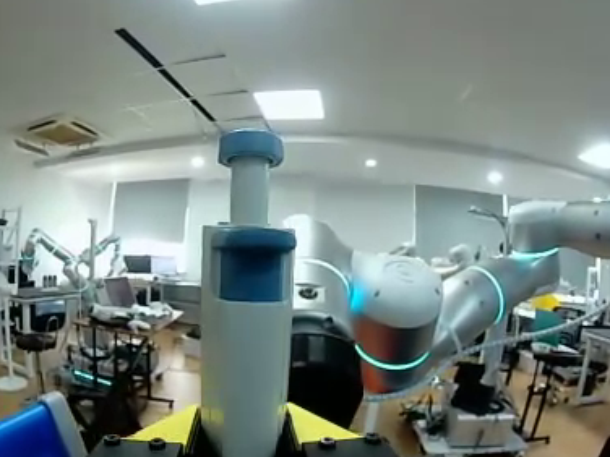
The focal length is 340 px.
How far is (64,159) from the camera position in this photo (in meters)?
3.99

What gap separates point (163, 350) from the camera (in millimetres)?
3608

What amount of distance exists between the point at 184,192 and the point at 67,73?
139.65 inches

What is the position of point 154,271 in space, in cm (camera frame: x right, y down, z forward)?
(-250.8, 69.2, 536.4)

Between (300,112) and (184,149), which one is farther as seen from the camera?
(184,149)

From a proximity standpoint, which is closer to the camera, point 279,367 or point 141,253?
point 279,367

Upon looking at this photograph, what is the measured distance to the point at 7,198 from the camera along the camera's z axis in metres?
3.57

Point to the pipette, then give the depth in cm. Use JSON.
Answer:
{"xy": [247, 360], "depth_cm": 8.0}

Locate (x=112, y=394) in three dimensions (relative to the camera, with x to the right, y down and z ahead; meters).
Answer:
(-0.530, 0.462, 0.773)

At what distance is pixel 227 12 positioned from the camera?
1.76m

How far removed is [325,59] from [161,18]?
1169 mm

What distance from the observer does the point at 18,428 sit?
0.494ft

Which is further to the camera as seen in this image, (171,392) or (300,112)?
(300,112)

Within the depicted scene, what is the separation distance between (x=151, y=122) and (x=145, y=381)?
269.2 cm

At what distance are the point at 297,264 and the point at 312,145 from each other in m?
3.75

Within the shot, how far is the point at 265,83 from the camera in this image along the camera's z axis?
8.903 ft

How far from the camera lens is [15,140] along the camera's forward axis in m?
3.09

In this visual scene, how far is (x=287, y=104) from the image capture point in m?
3.04
